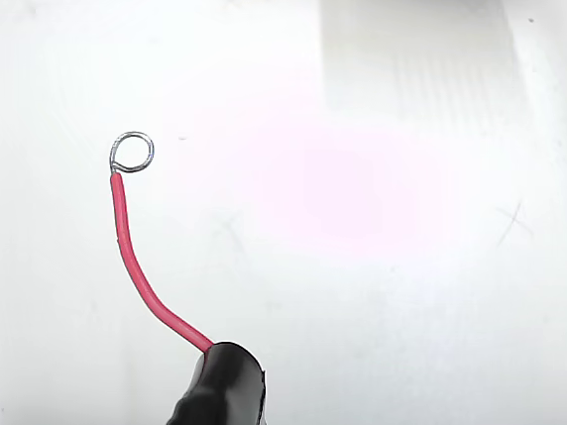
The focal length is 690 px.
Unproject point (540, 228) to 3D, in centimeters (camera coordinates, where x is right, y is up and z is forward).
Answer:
(6.8, -0.4, 17.1)

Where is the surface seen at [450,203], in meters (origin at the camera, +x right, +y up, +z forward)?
(0.043, 0.002, 0.174)

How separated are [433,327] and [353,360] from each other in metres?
0.021

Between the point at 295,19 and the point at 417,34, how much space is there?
37mm

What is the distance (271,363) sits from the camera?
0.514 ft

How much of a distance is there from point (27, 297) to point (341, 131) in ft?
0.310

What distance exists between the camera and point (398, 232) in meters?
0.171

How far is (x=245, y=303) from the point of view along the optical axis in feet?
0.535

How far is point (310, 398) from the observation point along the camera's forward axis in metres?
0.153

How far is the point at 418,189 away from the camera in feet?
0.576

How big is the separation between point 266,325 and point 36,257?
63mm

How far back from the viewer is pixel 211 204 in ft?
0.570

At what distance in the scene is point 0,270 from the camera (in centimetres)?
16.6

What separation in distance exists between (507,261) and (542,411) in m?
0.041

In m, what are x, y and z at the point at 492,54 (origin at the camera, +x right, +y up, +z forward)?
(0.063, 0.048, 0.194)

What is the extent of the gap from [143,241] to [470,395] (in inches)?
3.51

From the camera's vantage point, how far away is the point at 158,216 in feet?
0.566

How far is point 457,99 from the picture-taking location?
187 millimetres
